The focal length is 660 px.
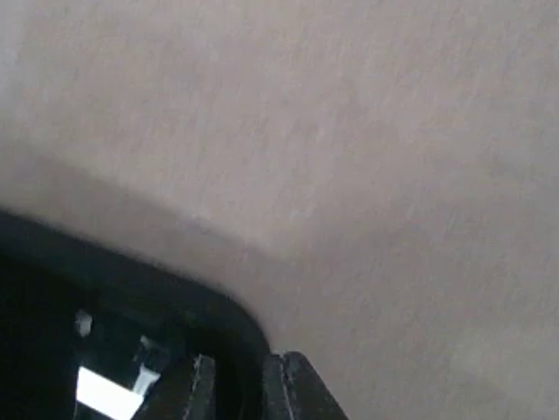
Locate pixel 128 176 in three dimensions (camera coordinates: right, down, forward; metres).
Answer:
(-0.025, -0.006, 0.108)

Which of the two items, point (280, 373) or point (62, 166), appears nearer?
point (280, 373)

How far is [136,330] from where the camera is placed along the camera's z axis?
0.102 m

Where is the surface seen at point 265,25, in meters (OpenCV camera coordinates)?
(-0.002, -0.028, 0.100)

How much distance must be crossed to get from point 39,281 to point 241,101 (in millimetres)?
43

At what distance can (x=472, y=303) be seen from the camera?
10.1 cm

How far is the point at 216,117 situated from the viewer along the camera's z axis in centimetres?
10.4

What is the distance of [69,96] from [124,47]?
13 mm

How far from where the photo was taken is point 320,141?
0.101m

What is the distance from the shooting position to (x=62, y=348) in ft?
0.341

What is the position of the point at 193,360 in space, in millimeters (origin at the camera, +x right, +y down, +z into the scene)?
(-12, 21, 92)

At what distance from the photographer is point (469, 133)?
97 millimetres

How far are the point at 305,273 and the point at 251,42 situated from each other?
3.7 centimetres

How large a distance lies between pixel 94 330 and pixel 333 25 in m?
0.060

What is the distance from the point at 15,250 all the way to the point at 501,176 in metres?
0.075

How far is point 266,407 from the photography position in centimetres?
8.5

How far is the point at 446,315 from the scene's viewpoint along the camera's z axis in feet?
0.334

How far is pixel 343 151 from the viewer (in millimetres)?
101
